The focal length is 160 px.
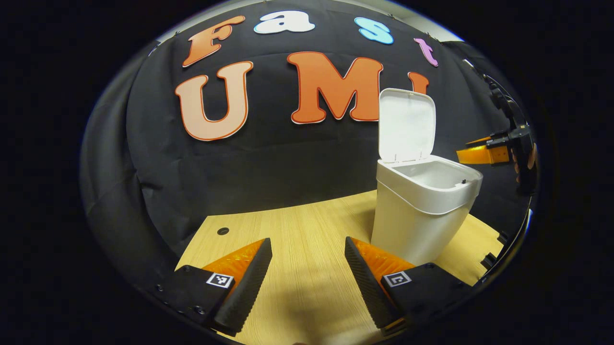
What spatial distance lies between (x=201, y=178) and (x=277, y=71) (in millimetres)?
488

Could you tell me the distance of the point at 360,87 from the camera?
424 mm

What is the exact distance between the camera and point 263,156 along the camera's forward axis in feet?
1.570

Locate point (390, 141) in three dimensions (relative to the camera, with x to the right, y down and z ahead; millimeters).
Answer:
(193, -92, 310)

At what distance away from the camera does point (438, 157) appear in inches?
12.13

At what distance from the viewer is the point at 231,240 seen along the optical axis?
0.456 metres

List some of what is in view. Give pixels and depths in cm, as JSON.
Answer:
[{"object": "white garbage bin", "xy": [422, 211], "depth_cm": 17.7}, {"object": "wooden desk", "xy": [297, 239], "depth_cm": 46.3}]

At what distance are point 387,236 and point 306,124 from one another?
0.425m

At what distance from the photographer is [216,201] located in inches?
20.34

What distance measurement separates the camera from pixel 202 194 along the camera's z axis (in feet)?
1.610

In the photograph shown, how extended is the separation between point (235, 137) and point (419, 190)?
490 millimetres

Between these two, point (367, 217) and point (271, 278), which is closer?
point (271, 278)

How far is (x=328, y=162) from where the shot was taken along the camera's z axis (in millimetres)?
537

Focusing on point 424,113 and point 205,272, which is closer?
point 205,272

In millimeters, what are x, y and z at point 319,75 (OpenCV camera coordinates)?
(39, -363, 386)

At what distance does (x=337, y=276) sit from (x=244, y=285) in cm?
36.0

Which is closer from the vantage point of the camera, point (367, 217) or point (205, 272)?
point (205, 272)

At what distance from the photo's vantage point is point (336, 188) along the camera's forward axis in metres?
0.589
